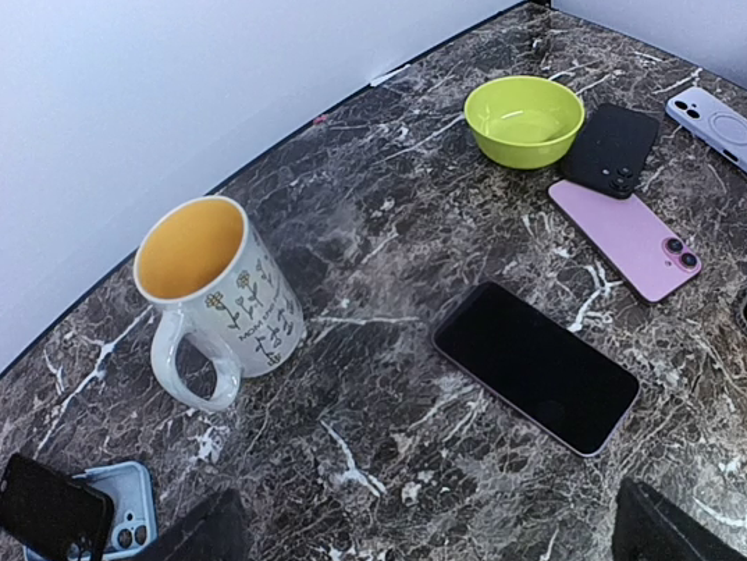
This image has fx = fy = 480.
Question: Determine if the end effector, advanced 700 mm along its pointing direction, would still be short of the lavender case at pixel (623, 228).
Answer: no

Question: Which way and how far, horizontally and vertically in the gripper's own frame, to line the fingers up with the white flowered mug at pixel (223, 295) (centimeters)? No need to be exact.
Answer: It's 12 cm left and 4 cm down in the gripper's frame.

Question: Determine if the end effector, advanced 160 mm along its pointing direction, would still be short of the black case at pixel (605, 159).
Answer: yes

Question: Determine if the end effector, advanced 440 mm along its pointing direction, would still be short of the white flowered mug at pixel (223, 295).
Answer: no

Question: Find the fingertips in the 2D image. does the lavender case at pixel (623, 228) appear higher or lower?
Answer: The lavender case at pixel (623, 228) is higher in the 2D image.

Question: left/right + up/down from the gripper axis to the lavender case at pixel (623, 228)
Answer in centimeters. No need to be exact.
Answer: To line the gripper up with the lavender case at pixel (623, 228) in its own frame, it should move 17 cm right and 4 cm down.

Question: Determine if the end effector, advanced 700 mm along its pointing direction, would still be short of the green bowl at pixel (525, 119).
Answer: no

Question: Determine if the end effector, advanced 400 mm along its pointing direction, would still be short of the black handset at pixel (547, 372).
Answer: no

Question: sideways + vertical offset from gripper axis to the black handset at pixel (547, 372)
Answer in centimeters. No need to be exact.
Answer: Aligning the claw with the black handset at pixel (547, 372) in gripper coordinates takes 8 cm right and 11 cm down.

